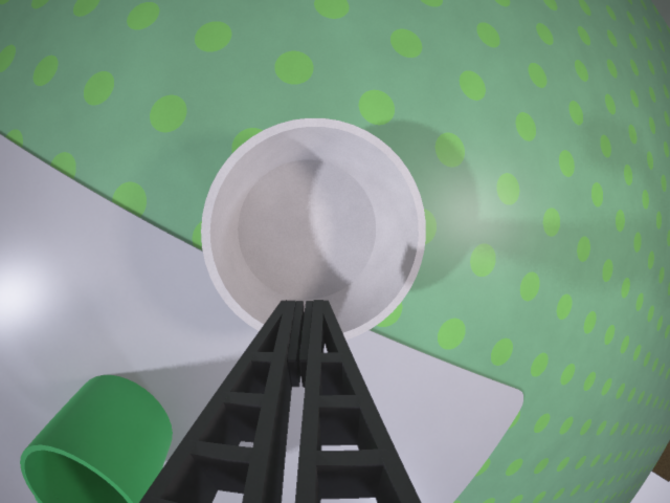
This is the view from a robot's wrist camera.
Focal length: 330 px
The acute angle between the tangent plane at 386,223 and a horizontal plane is 75 degrees.
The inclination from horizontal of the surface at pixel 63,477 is 90 degrees.
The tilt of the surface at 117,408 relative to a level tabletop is 90 degrees.
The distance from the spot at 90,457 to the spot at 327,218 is 6.7 inches.
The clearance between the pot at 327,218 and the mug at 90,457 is 3.6 inches.
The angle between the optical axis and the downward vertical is 13 degrees.
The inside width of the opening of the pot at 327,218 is 3.6 inches.
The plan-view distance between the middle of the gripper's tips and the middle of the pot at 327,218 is 1.0 inches.
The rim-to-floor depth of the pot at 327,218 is 1.4 inches.
